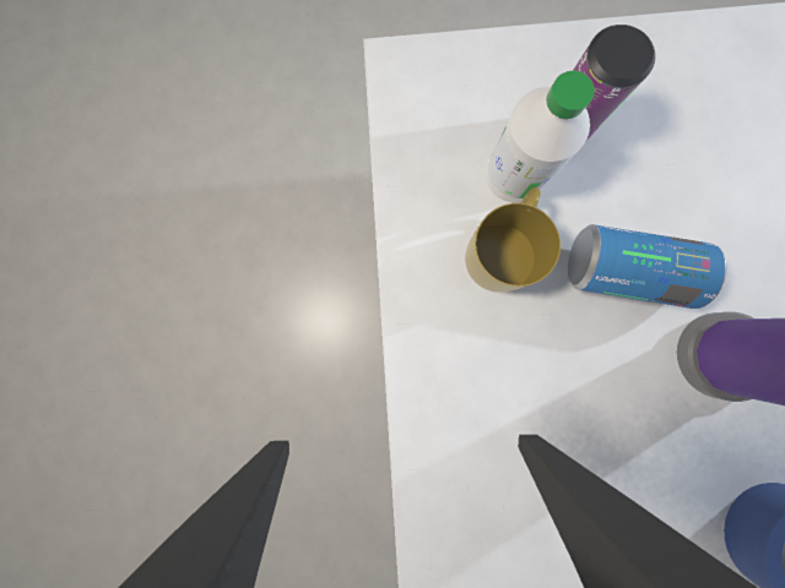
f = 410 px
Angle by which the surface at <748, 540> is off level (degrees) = 90
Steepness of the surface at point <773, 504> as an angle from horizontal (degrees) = 90
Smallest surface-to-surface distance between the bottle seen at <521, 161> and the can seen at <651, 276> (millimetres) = 58
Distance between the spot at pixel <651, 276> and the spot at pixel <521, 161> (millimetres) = 162
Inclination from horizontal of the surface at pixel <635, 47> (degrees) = 0
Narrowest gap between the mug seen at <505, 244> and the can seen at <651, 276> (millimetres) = 34
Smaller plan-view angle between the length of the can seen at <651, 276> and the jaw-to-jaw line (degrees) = 11
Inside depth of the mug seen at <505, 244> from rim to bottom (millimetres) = 69
